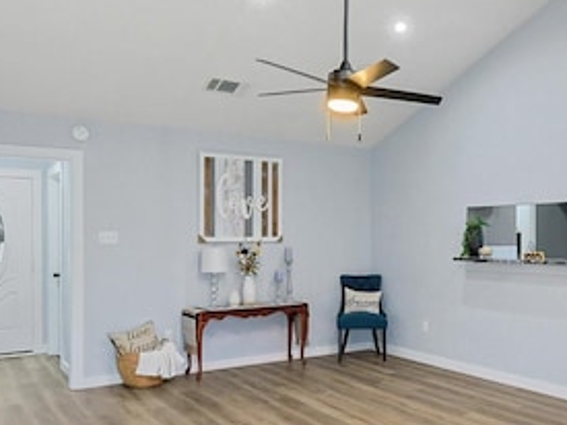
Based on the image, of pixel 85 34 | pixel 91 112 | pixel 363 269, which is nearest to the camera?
pixel 85 34

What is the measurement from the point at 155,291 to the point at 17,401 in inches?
57.8

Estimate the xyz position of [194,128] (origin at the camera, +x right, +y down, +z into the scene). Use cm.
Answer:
(-84, -84, 664)

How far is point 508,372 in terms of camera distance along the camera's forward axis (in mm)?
5427

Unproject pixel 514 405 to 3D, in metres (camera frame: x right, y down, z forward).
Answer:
(1.88, 1.57, 4.75)

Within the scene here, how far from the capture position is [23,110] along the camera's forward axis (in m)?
6.03

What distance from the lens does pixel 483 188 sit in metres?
5.78

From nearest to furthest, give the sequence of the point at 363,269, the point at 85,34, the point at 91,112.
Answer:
the point at 85,34, the point at 91,112, the point at 363,269

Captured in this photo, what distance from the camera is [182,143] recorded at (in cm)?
663

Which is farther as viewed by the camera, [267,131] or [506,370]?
[267,131]

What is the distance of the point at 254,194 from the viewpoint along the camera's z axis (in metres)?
6.90

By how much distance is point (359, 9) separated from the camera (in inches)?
196

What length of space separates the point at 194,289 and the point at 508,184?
333 centimetres

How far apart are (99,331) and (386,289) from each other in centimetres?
305

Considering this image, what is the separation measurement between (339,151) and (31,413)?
4.04 m

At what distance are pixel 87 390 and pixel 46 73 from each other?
2777 mm

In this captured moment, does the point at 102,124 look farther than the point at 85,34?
Yes

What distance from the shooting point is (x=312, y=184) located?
7.21 metres

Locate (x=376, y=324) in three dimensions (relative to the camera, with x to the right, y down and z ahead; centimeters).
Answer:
(103, 122, 662)

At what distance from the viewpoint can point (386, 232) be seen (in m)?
7.24

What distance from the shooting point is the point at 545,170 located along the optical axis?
511 cm

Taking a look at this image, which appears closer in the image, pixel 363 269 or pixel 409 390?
pixel 409 390

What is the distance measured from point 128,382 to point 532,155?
420 centimetres
